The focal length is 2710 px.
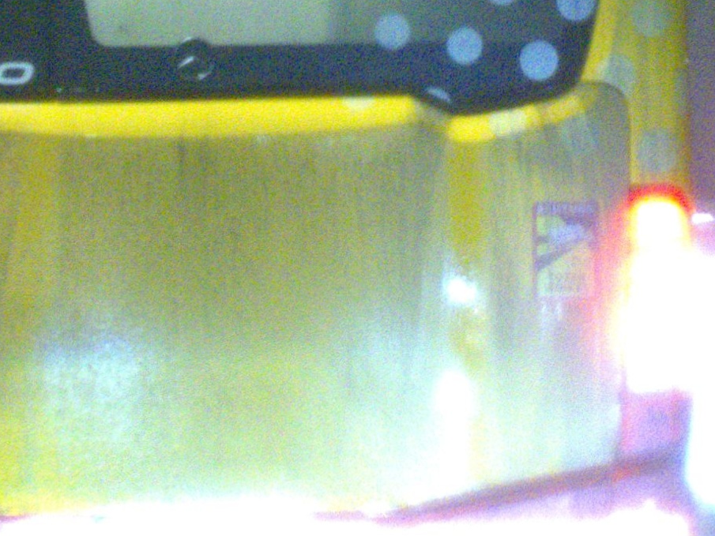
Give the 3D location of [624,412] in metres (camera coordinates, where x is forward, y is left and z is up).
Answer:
(6.56, -0.65, -0.35)

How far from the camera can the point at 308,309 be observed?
21.4ft

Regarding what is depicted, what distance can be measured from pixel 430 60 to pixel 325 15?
0.90 feet

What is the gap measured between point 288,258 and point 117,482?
678mm

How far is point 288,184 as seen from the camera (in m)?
6.51

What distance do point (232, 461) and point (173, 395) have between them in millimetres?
212

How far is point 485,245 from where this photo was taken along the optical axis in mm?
6516

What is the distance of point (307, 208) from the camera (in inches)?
258

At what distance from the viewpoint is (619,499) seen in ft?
21.6

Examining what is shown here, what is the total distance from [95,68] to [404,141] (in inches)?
30.1

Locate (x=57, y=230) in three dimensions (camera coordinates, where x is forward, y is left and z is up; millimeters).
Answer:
(6506, 721, 89)

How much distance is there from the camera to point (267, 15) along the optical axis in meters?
6.53

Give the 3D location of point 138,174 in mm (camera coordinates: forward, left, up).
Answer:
(6508, 527, 224)

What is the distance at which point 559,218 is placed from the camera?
21.5 feet

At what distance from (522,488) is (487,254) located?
0.57m

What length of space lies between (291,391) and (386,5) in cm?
96

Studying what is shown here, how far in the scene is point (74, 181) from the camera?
6.52m

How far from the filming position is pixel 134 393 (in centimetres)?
652
